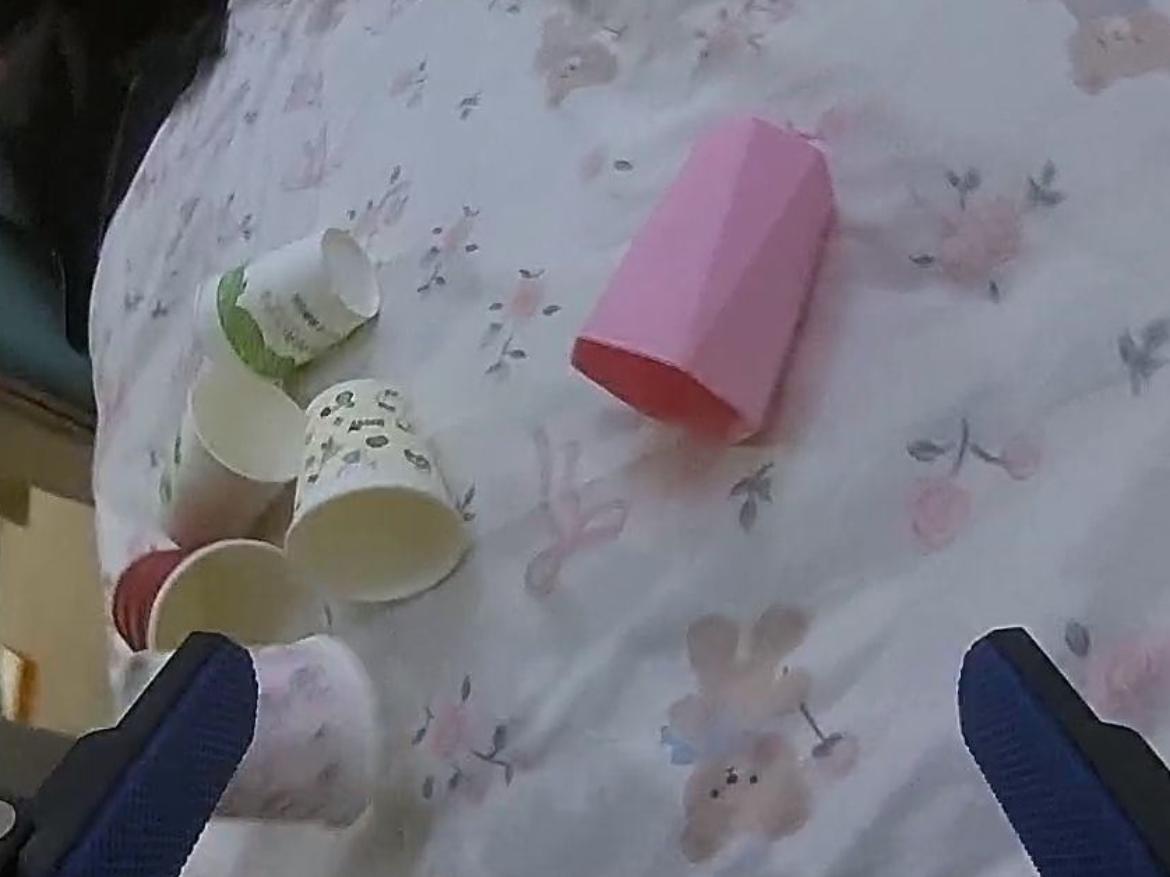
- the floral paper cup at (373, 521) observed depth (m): 0.310
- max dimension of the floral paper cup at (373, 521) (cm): 8.8
